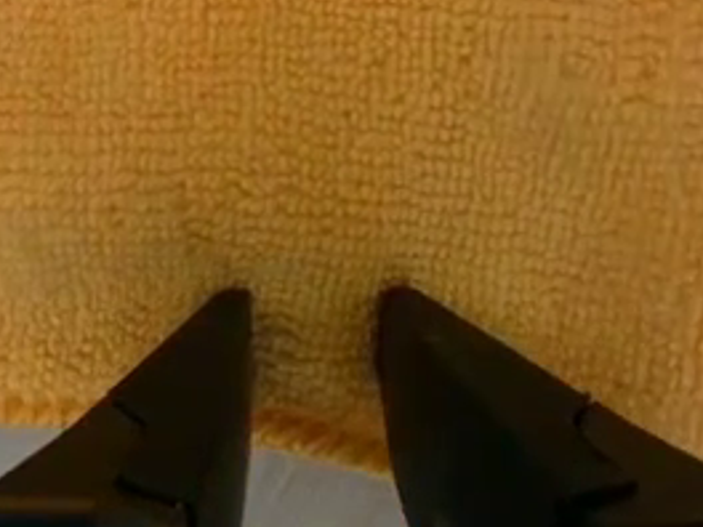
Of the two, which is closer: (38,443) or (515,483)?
(515,483)

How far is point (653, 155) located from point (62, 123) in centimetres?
7.2

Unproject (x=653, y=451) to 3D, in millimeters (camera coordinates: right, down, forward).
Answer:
(23, 14, 72)

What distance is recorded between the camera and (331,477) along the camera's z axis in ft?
0.388

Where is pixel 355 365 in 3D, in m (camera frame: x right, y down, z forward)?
(0.000, 0.013, 0.113)

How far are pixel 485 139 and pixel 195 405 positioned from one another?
5.2 cm

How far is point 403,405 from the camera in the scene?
0.097 metres

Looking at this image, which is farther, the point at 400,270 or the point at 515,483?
the point at 400,270

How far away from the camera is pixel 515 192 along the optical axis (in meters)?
0.110

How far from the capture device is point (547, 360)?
0.116 meters

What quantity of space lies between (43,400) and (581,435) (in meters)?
0.068

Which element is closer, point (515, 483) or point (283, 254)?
point (515, 483)

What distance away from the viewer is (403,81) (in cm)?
10.5

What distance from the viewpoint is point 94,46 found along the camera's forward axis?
100 millimetres

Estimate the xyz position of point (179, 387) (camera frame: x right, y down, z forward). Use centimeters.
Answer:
(-1.6, 1.1, 7.8)

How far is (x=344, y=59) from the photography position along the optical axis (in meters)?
0.104

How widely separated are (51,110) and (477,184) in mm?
53

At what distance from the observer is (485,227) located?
111mm

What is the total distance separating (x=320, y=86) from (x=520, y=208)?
0.029 metres

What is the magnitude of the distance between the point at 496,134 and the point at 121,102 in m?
0.046

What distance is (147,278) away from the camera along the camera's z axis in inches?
4.20
